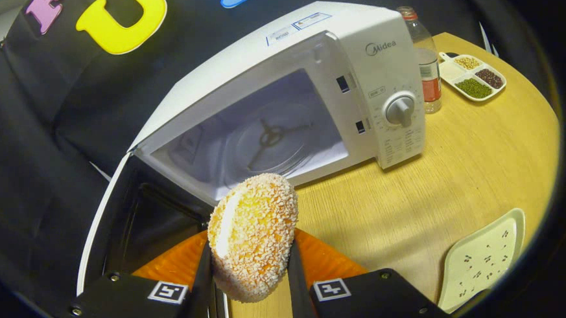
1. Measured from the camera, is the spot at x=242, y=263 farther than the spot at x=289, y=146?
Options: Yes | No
No
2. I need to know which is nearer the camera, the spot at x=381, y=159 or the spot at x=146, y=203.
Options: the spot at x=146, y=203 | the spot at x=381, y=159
the spot at x=146, y=203
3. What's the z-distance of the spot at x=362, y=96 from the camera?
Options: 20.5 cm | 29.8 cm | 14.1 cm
20.5 cm
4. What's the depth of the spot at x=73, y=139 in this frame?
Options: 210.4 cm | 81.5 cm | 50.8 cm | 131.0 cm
50.8 cm
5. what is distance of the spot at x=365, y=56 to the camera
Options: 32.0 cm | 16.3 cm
16.3 cm
